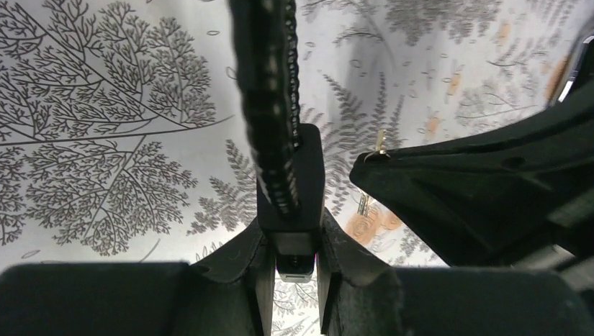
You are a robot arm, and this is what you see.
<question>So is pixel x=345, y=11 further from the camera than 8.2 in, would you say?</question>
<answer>no</answer>
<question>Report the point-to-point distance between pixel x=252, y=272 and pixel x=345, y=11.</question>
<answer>around 6 in</answer>
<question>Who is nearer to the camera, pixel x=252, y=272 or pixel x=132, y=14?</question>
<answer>pixel x=252, y=272</answer>
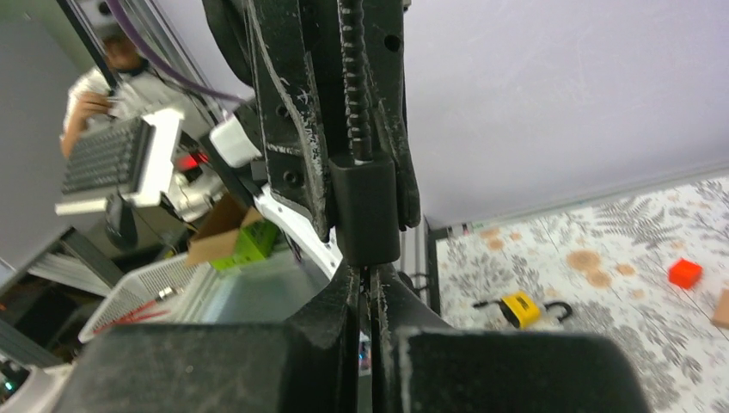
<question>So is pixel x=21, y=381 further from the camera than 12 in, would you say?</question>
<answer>yes</answer>
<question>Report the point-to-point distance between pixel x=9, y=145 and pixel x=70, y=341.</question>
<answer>around 46 in</answer>
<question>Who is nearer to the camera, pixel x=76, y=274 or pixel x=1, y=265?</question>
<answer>pixel x=1, y=265</answer>
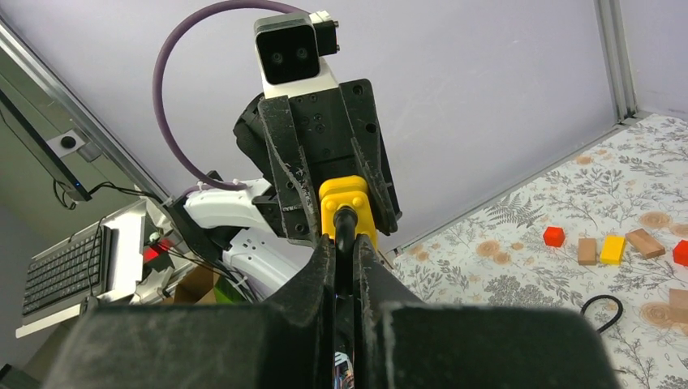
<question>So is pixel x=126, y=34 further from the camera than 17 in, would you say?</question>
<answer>yes</answer>
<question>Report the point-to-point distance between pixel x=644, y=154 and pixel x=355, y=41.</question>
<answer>around 24 in</answer>
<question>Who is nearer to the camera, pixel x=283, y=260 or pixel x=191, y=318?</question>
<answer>pixel x=191, y=318</answer>
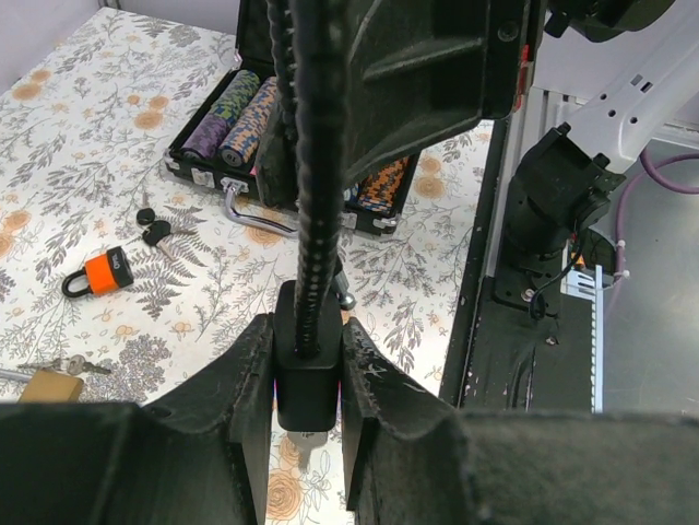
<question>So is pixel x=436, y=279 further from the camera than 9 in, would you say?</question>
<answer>yes</answer>
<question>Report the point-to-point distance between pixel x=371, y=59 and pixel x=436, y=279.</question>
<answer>around 17 in</answer>
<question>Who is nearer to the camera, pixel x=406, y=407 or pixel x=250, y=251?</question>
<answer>pixel x=406, y=407</answer>
